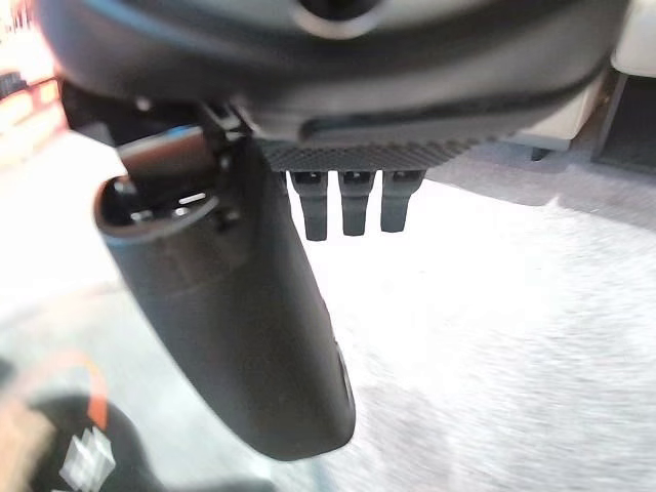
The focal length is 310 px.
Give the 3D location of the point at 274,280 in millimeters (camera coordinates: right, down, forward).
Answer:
(-12, 6, 71)

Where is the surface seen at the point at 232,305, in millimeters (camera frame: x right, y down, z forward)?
(-21, 11, 68)

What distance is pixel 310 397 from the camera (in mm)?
92

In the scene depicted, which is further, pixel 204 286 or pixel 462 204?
pixel 462 204

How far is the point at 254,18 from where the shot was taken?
0.041 meters

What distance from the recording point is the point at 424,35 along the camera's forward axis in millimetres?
43

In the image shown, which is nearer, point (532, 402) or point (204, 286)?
point (204, 286)

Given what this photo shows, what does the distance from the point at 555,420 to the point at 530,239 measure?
316 mm

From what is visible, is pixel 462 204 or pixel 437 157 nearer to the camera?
pixel 437 157

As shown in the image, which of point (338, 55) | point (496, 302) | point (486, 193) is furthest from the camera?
point (486, 193)

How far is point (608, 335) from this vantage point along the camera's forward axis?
0.438 m

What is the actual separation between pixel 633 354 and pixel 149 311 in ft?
1.902

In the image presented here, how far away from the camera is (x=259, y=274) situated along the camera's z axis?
0.068m

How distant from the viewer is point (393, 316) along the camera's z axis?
0.574 meters

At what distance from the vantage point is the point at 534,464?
1.244ft

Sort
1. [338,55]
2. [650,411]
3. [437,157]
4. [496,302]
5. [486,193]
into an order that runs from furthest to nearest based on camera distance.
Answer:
[486,193], [496,302], [650,411], [437,157], [338,55]

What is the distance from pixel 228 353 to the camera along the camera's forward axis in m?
0.074

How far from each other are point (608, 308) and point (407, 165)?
561 millimetres

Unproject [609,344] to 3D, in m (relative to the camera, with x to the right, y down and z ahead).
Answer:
(0.392, 0.126, 0.430)

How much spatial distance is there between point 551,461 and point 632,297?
273 millimetres

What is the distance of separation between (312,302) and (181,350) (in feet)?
0.109

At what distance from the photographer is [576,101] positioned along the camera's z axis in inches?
21.43

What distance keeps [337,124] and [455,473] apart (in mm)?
490
